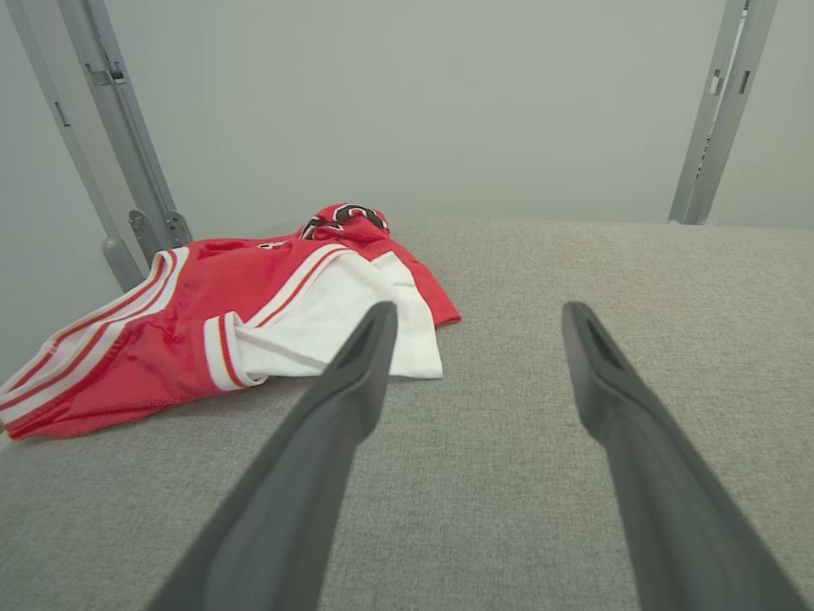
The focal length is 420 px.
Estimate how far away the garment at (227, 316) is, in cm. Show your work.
Physical span ≈ 27.6 cm
Edge pixels: (43, 346), (437, 283)
Span in the image = sqrt((437 - 43)^2 + (346 - 283)^2) = 399 px
Depth = focal length * physical span / span in the image = 420 * 27.6 / 399 = 29.1 cm
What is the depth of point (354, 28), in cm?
64.0
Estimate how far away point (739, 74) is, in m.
0.656
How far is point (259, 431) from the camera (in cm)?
22.8
